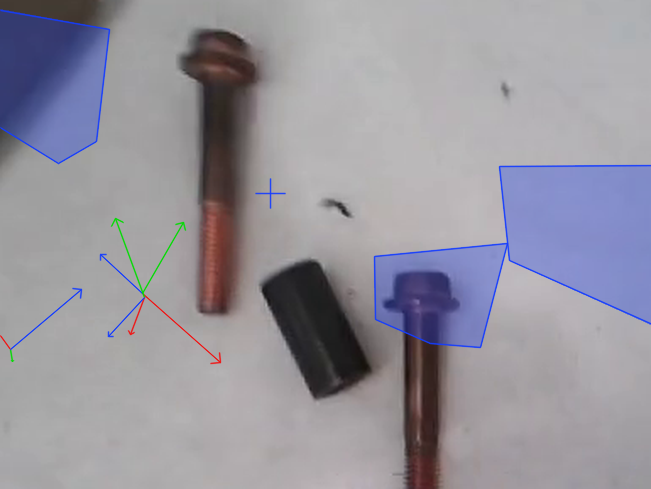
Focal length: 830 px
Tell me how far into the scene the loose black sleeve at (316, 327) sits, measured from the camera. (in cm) 21.0
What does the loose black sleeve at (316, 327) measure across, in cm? 1.7
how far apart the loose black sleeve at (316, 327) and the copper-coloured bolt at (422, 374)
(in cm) 2.9
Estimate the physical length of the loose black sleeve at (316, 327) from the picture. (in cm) 3.4
